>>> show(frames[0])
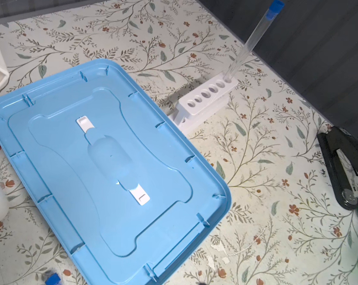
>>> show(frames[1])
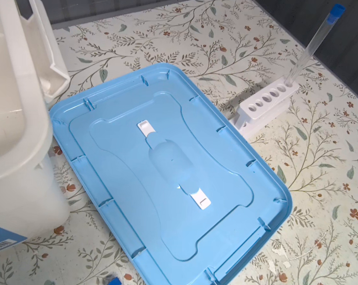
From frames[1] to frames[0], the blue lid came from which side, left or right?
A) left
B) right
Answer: B
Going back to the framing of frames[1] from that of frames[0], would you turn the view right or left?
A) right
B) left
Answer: B
